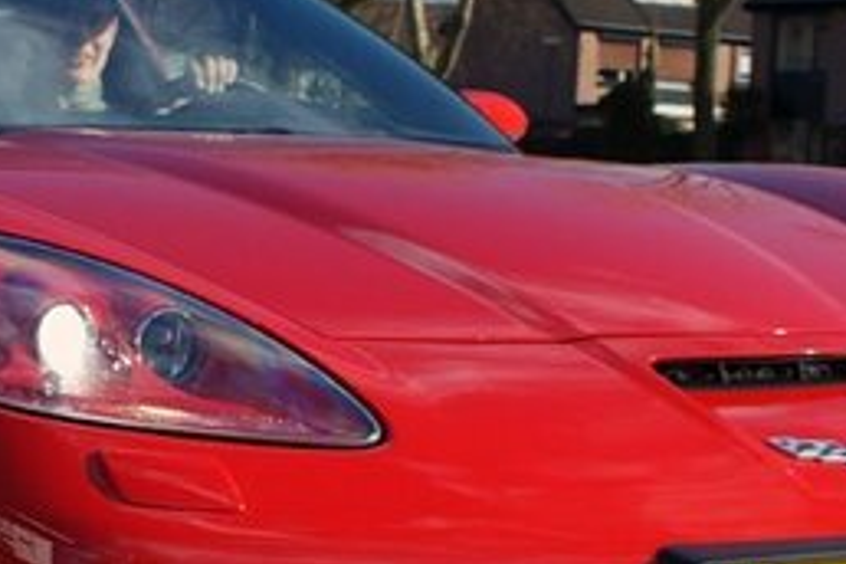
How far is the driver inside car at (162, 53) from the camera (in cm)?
344.9
